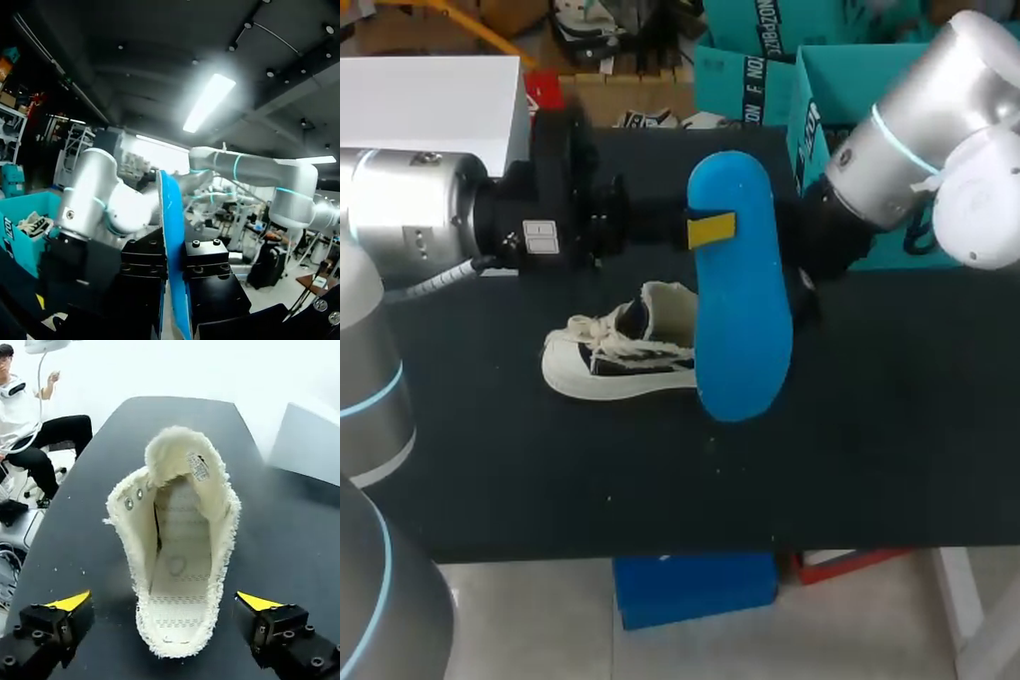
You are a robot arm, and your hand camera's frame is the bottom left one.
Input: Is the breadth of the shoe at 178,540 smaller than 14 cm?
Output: yes
